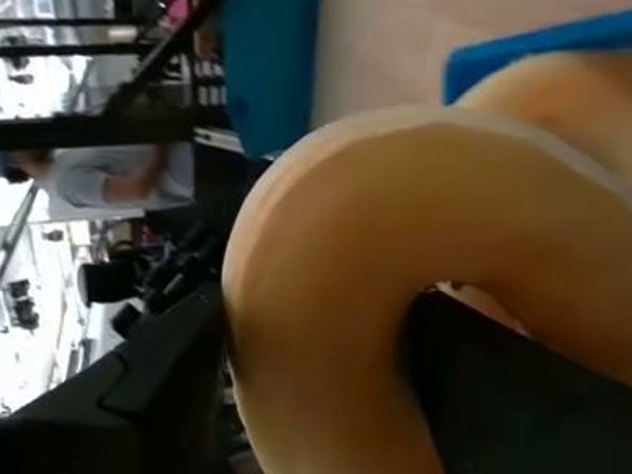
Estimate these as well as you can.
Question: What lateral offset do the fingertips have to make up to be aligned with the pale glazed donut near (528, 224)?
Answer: right by 3.1 cm

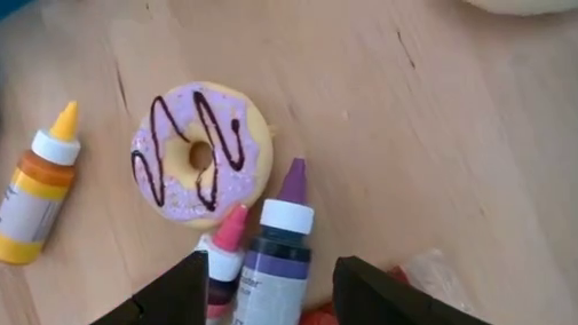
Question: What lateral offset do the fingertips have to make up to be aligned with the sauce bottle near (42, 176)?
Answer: left by 13.7 cm

